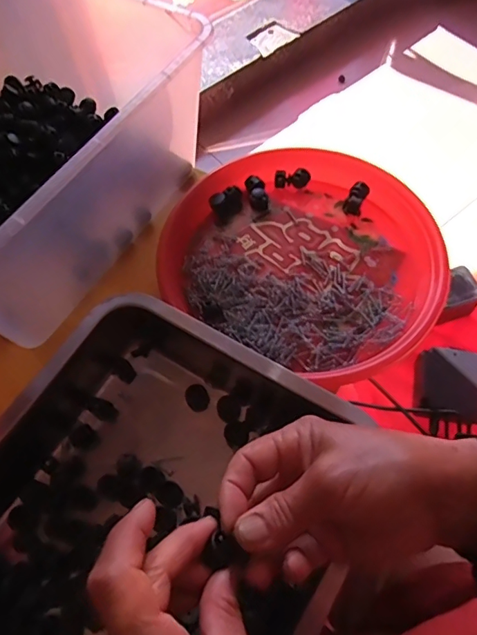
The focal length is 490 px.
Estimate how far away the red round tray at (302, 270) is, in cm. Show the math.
Edges: (191, 190), (434, 324)
Physical size ~ 24.1 cm
Size in the image = sqrt((434 - 191)**2 + (324 - 190)**2) = 277 px
Distance from the camera = focal length * physical size / size in the image = 490 * 24.1 / 277 = 42.6 cm
